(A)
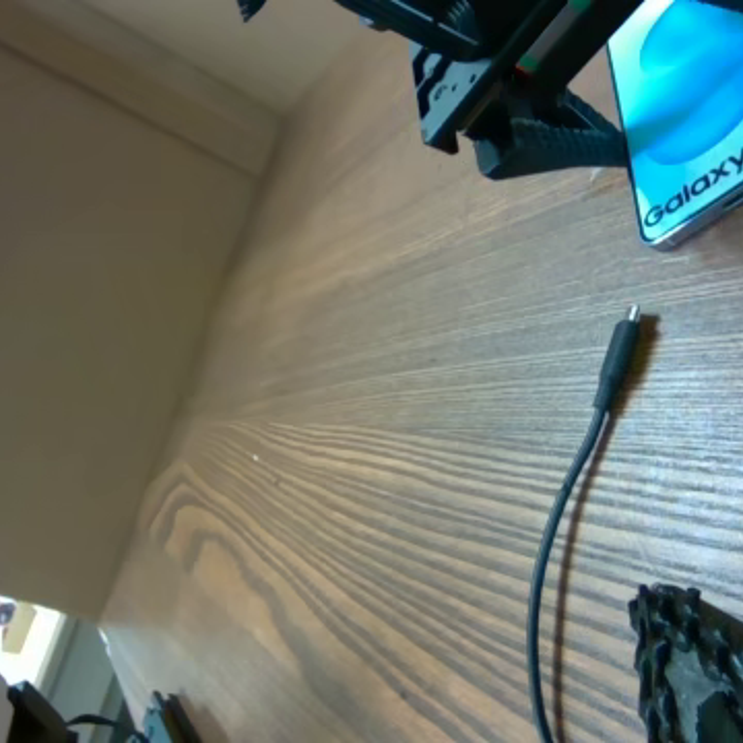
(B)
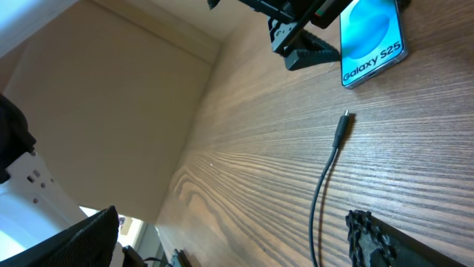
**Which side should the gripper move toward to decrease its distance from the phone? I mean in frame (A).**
Right

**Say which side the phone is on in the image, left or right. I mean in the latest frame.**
Right

